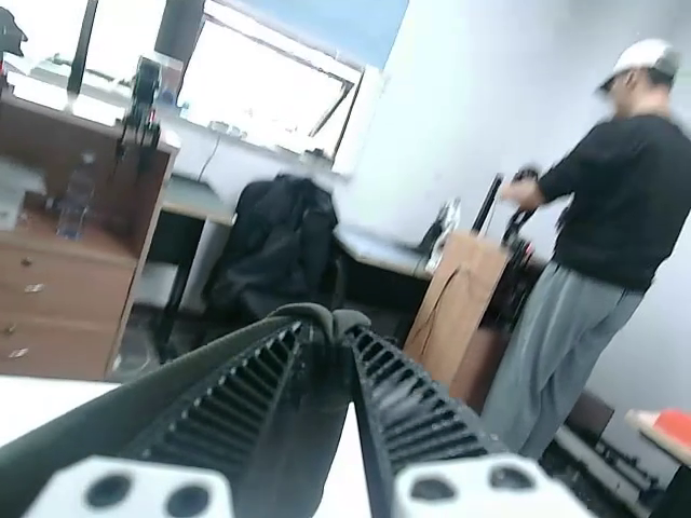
### Is it the point at column 639, row 67 or the point at column 171, row 336 that's closer to the camera?
point at column 639, row 67

### Of the point at column 62, row 166 and the point at column 531, row 356, which is a longer way from the camera?
point at column 531, row 356

### For this photo, is the point at column 569, row 172 or the point at column 424, row 216 closer to the camera?
point at column 569, row 172

### Give the depth of the point at column 99, row 91 relative to the camera. Report lengths in cm.
193

### What's the straight distance from the point at column 531, row 356 over to the point at column 639, row 67 (cm)?
98

### how far is the point at column 62, row 166 from the point at column 569, row 172 in real life
Report lengths in cm.
154

